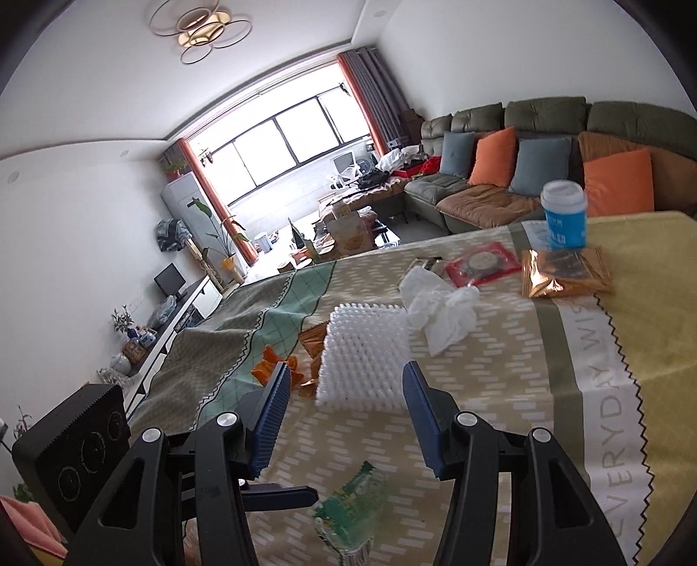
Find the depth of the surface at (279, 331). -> The surface at (279, 331) sits about 0.328 m away.
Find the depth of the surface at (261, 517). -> The surface at (261, 517) sits about 0.143 m away.
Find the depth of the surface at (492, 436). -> The surface at (492, 436) sits about 0.064 m away.
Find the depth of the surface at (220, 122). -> The surface at (220, 122) sits about 2.926 m away.
